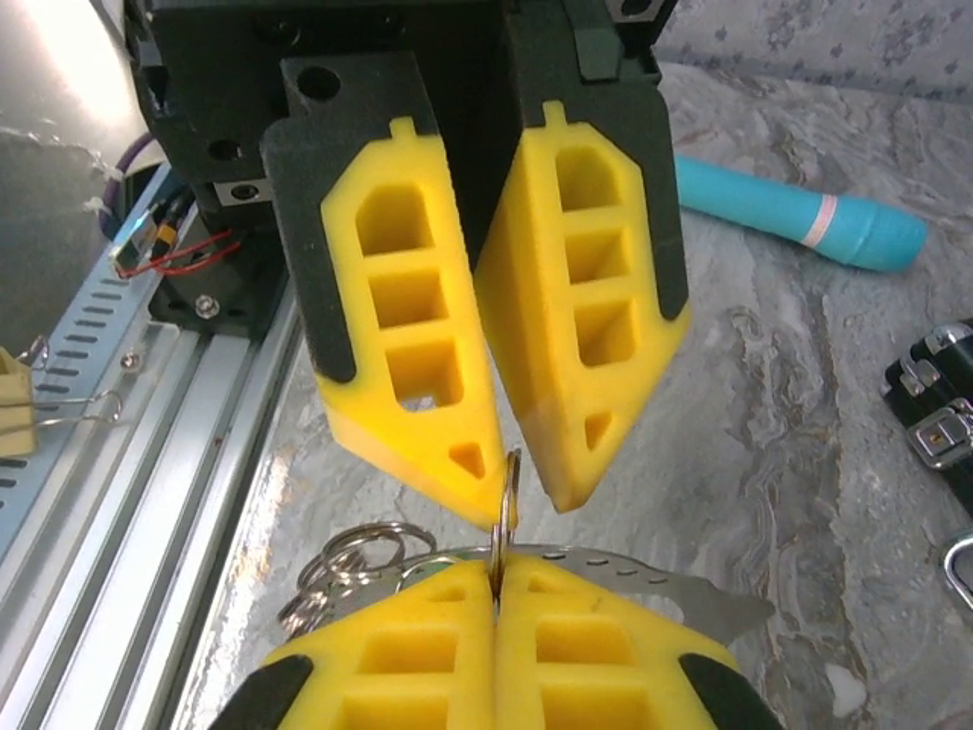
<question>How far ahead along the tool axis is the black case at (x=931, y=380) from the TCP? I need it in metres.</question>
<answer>0.218 metres</answer>
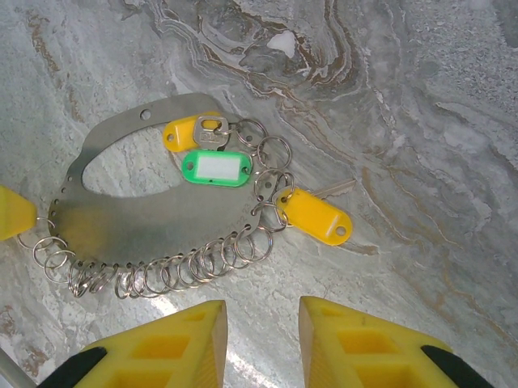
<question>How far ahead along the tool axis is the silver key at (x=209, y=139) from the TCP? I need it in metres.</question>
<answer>0.143 metres</answer>
